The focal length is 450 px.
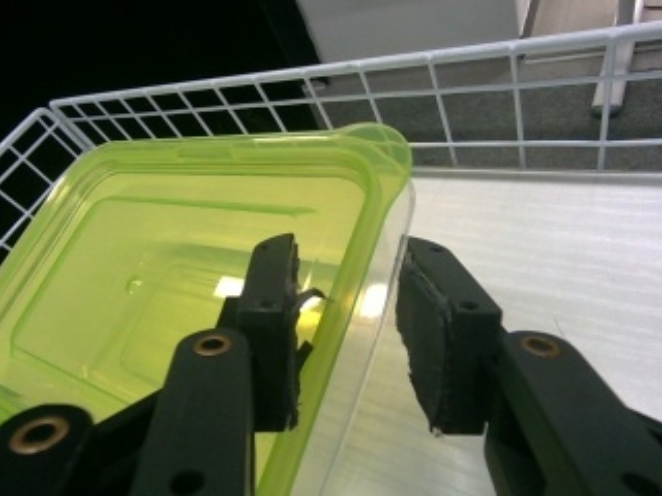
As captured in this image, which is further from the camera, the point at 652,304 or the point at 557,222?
the point at 557,222

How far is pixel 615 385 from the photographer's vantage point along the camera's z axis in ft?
0.38

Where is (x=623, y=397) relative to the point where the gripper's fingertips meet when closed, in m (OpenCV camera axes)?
(0.069, 0.031, 0.002)

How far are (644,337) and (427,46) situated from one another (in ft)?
6.16

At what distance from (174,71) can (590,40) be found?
139.8 centimetres

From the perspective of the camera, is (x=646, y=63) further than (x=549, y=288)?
Yes

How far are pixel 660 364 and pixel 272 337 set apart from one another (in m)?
0.10

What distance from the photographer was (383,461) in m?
0.12

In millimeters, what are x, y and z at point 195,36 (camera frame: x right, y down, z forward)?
(-417, -651, 1355)

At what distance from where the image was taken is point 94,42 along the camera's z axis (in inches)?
43.79

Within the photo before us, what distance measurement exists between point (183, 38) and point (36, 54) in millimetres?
445

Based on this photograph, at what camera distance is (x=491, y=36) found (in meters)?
1.68

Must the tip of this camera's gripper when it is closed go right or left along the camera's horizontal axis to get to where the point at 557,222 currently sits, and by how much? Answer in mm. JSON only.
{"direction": "right", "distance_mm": 71}

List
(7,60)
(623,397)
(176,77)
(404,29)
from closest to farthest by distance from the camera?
(623,397), (7,60), (176,77), (404,29)

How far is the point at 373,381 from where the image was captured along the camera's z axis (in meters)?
0.14

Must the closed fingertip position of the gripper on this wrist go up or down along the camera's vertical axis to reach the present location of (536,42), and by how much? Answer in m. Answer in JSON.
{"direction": "up", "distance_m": 0.066}

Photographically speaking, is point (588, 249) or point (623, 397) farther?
point (588, 249)

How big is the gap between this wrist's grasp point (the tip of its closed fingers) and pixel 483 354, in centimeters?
4.5

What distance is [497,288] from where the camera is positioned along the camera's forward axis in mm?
144

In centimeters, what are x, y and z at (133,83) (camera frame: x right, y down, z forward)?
(-55.2, -45.8, 122.2)

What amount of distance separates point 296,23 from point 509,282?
180.1cm

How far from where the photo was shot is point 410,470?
0.12m

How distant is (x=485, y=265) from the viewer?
151 millimetres

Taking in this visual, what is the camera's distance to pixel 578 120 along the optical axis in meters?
1.36

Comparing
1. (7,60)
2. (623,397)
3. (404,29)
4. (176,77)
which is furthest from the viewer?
(404,29)

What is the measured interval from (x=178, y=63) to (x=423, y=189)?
1.36 meters

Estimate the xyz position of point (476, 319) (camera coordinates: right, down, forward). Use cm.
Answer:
(2.3, 1.1, 7.2)
